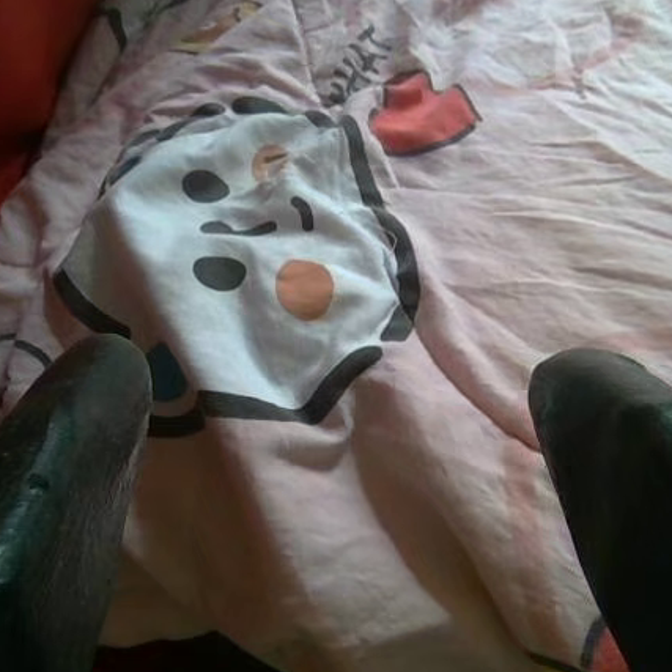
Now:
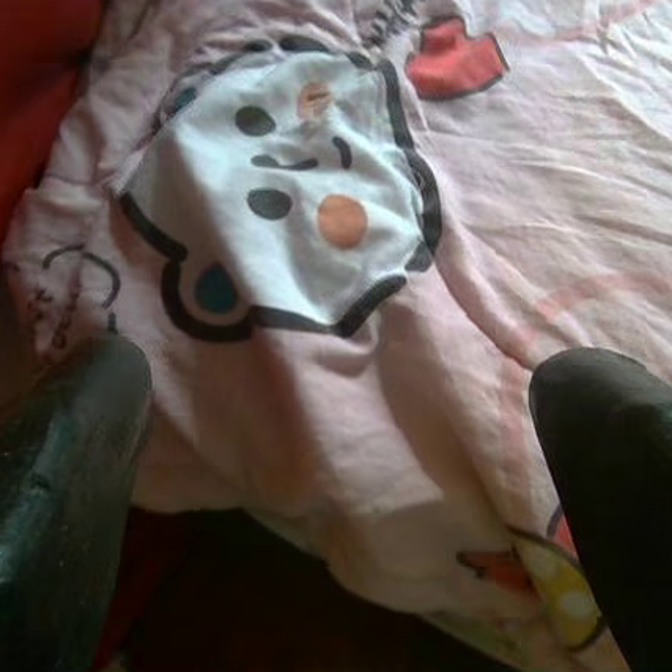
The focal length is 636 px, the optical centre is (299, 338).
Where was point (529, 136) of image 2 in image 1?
[511, 185]
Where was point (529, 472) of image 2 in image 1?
[551, 585]
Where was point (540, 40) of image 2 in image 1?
[512, 90]
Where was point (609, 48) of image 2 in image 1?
[587, 93]
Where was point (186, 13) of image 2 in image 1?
[138, 87]
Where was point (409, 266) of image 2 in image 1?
[385, 335]
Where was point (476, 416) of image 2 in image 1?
[477, 514]
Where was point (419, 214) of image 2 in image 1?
[393, 276]
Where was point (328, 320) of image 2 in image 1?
[291, 403]
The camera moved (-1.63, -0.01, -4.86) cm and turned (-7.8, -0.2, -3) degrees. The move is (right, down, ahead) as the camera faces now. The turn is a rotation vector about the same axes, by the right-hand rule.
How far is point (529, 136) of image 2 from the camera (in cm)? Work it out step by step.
Match in image 1: (511, 185)
Lens distortion: small
Corrected for the turn = (511, 185) rotated by (7.8, 0.2, 3) degrees = (533, 102)
Parallax in y = 102 - 136 = -34 px
Pixels from centre = 102 - 338 = -236 px
Depth = (focal length × move down - pixels from centre × move ahead) / parallax = (636 × (-0.01) - (-236) × (-4.86)) / (-34) = (-6.36 - 1146.96) / (-34) = -1153.32 / (-34) = 33.9 cm
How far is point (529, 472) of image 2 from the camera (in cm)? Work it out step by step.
Match in image 1: (551, 585)
Lens distortion: small
Corrected for the turn = (551, 585) rotated by (7.8, 0.2, 3) degrees = (532, 502)
Parallax in y = 502 - 472 = 30 px
Pixels from centre = 502 - 338 = 164 px
Depth = (focal length × move down - pixels from centre × move ahead) / parallax = (636 × (-0.01) - 164 × (-4.86)) / 30 = (-6.36 - (-797.04)) / 30 = 790.68 / 30 = 26.4 cm
